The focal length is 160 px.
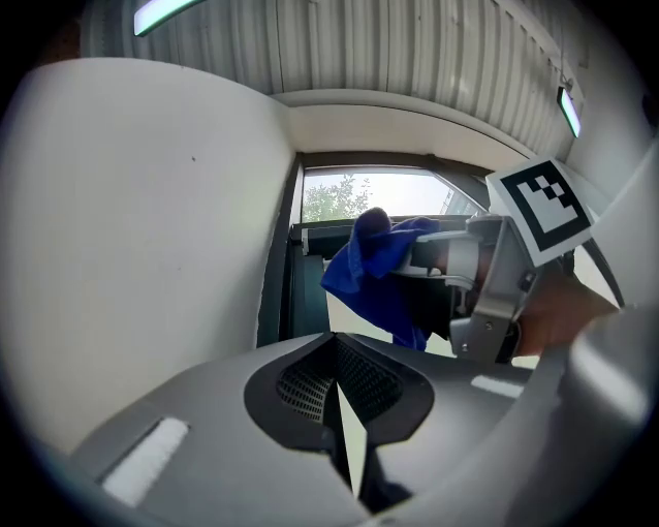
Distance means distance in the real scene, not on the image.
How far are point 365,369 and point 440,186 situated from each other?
117.6cm

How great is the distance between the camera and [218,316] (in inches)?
4.64

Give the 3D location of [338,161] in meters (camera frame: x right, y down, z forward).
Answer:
(0.055, -0.655, 0.895)

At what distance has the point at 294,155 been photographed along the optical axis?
772mm

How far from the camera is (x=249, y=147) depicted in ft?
0.681

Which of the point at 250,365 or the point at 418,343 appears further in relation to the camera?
the point at 418,343

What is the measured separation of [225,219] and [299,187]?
474 millimetres

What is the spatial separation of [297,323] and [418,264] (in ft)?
0.536

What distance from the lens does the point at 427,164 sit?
0.925 metres

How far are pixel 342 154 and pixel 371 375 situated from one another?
1131 millimetres

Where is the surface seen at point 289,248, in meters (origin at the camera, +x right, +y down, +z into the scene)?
(-0.075, -0.028, 0.287)

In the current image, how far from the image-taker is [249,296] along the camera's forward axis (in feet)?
0.598

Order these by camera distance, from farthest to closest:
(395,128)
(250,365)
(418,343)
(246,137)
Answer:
(395,128)
(246,137)
(418,343)
(250,365)

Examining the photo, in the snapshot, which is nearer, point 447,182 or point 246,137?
point 246,137

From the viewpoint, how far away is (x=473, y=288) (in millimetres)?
71

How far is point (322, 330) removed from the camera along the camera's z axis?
0.616 ft

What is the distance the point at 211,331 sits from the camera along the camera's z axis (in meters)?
0.104

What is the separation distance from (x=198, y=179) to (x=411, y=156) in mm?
1282

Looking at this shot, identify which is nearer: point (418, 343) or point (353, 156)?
point (418, 343)

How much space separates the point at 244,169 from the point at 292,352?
0.796 feet

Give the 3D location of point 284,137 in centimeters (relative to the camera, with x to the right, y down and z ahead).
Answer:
(-18.8, -51.7, 52.6)

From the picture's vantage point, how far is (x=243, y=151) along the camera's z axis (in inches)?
7.33

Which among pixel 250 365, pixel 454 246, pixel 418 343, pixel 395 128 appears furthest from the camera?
pixel 395 128
